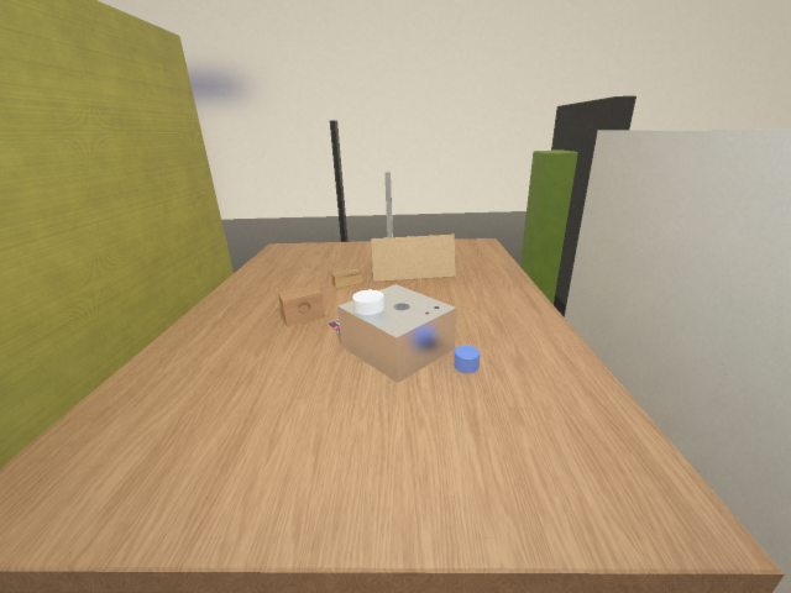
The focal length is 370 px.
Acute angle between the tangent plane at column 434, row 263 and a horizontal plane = 74 deg
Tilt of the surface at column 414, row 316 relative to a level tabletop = 1 deg
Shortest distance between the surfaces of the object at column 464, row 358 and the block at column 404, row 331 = 2.2 cm
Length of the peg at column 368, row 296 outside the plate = 1.8 cm
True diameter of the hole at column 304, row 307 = 2.1 cm
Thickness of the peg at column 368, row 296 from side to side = 4.2 cm
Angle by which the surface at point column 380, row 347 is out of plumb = 0 deg
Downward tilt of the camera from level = 24 deg
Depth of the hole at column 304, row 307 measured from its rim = 0.8 cm
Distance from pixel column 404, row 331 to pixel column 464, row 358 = 8.6 cm
